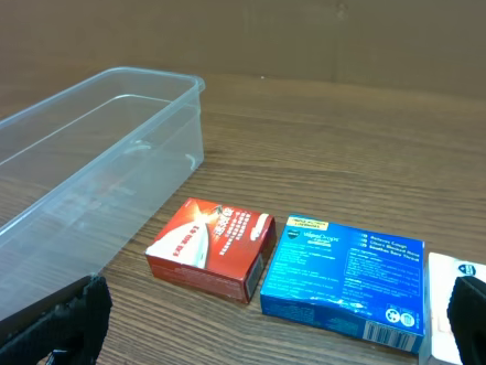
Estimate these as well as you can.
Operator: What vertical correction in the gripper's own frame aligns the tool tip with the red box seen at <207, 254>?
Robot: For the arm to point straight at the red box seen at <207, 254>, its up/down shift in the gripper's frame is 4.2 inches down.
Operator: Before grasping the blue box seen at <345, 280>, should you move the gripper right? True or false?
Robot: true
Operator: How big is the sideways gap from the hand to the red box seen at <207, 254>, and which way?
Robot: Something like 2.1 inches to the left.
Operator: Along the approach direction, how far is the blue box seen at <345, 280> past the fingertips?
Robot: 5.0 inches in the pointing direction.
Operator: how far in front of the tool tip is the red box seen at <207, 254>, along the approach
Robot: The red box seen at <207, 254>: 6.0 inches.
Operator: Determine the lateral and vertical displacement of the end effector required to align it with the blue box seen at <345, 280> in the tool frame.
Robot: Go 2.0 inches to the right and 4.3 inches down.
